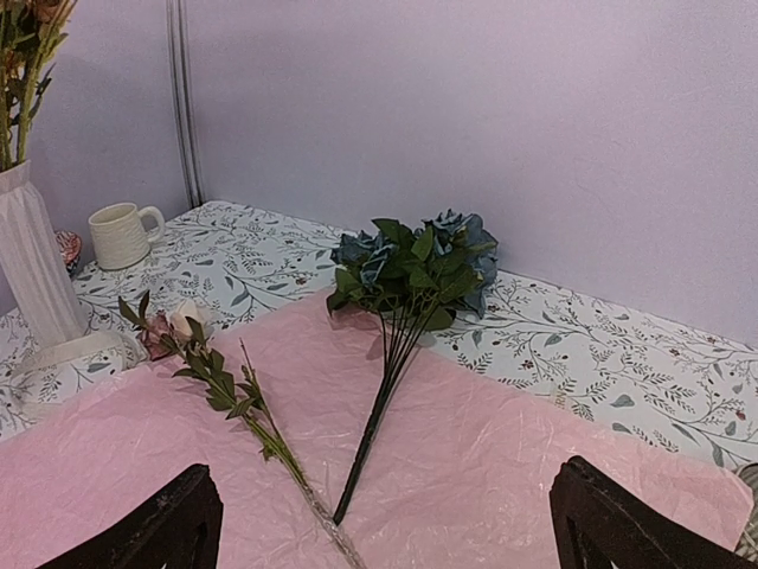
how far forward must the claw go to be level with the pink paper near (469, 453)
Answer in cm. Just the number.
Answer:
16.2
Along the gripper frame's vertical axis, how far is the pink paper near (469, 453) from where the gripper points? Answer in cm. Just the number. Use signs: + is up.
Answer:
-17.9
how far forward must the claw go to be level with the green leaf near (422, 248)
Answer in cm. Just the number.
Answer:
37.8
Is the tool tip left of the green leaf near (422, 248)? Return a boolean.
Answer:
True
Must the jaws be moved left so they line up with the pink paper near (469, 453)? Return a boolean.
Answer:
False
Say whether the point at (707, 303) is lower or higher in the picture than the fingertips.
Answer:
Higher
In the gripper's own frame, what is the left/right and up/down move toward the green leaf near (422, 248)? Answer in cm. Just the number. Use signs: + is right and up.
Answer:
(4.9, -7.6)
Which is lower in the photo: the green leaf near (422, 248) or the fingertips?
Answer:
The fingertips
